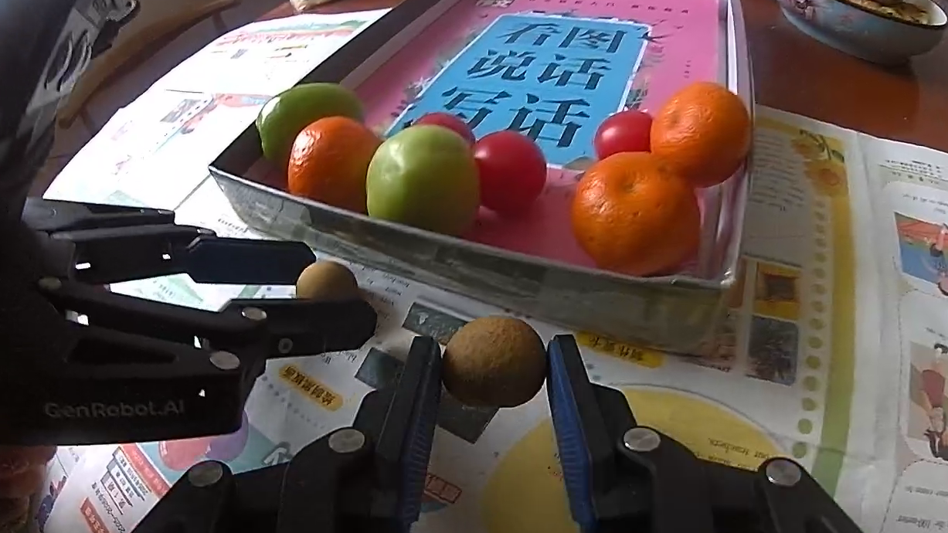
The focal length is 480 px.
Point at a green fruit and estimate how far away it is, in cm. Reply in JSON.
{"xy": [422, 173], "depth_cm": 14.8}
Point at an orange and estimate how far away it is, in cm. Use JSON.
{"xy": [632, 208], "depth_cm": 13.8}
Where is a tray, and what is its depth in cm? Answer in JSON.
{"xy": [541, 48], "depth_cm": 28.9}
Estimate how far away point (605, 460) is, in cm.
7.1
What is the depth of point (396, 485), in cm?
6.9
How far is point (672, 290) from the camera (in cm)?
12.1
